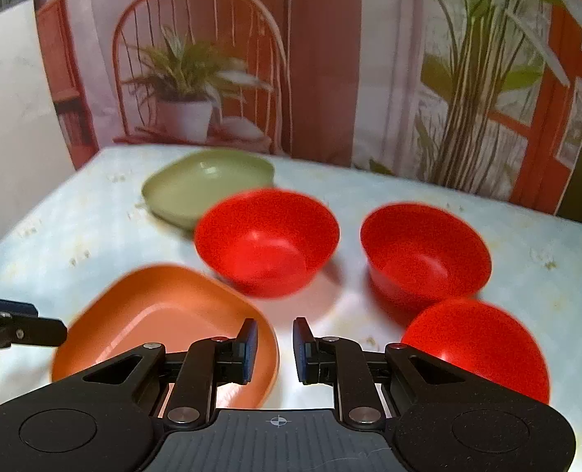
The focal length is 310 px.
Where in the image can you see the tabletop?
[557, 286]

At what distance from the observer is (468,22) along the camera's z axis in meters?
0.299

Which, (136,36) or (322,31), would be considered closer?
(322,31)

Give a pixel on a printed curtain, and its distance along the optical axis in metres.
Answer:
(322, 59), 0.423 metres

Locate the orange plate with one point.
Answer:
(165, 319)

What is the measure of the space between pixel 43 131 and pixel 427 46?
3.670 feet

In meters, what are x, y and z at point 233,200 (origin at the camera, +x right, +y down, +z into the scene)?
(-0.054, -0.034, 0.285)

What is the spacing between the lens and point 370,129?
47.2 cm

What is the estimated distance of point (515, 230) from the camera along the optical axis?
1.099 feet

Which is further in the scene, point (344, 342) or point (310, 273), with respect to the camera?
point (310, 273)

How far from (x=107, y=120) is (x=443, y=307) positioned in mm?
802

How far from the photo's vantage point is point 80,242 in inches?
12.43

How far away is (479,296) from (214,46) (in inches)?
21.14

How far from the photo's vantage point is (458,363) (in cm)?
19.8

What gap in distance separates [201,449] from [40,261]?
385 mm

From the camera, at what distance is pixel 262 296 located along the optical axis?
0.807 ft

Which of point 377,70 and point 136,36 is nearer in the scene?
point 377,70

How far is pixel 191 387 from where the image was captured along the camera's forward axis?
64 millimetres

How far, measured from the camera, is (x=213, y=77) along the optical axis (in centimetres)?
49.5

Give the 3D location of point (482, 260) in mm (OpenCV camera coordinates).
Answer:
(166, 19, 230)
